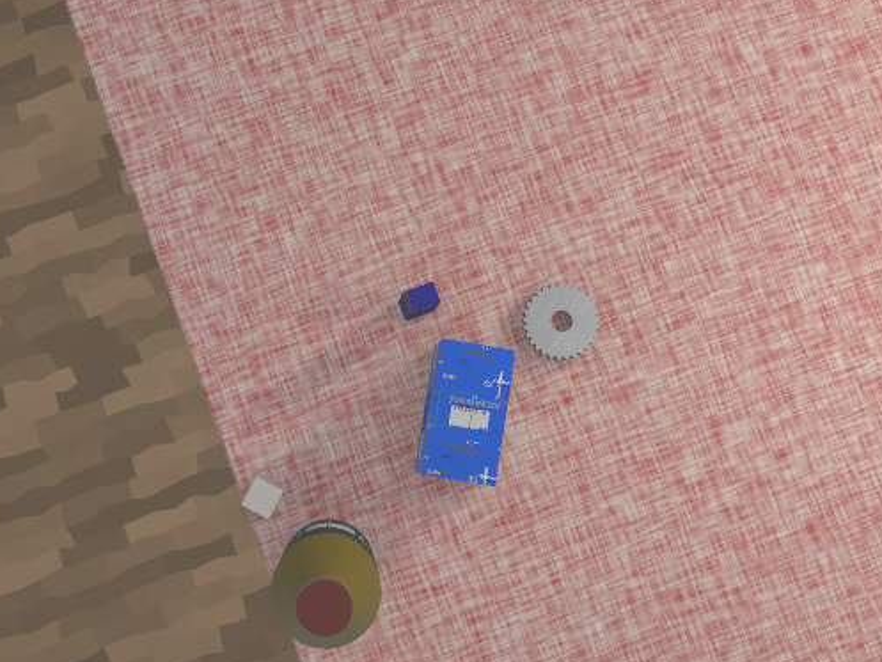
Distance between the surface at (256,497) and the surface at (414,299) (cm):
17.4
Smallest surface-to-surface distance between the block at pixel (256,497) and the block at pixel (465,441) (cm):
9.2
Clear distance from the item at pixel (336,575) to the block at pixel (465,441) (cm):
5.7
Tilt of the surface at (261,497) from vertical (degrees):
90
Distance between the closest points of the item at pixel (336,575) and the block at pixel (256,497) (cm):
2.0
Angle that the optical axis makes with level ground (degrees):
83
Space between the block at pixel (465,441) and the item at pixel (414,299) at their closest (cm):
2.4
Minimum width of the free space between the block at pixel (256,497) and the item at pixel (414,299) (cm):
14.7
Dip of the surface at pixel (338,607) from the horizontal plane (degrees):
0
